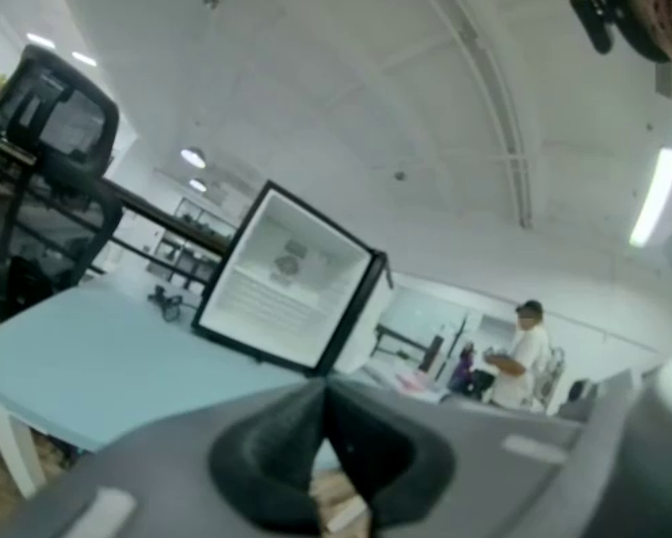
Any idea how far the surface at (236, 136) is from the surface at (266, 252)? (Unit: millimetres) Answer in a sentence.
distance from the surface at (236, 136) to the surface at (266, 252) is roughly 4057 millimetres
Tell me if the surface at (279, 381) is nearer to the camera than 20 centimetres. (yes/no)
No
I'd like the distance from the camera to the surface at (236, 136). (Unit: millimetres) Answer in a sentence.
Measured from the camera, the surface at (236, 136) is 3363 millimetres away.
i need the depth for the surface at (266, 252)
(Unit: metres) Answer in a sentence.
The z-distance from the camera to the surface at (266, 252) is 0.71 metres.
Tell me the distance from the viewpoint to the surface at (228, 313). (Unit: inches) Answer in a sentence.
The surface at (228, 313) appears at a camera distance of 26 inches.
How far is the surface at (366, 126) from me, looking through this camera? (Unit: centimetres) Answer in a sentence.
The distance between the lens and the surface at (366, 126) is 279 centimetres.
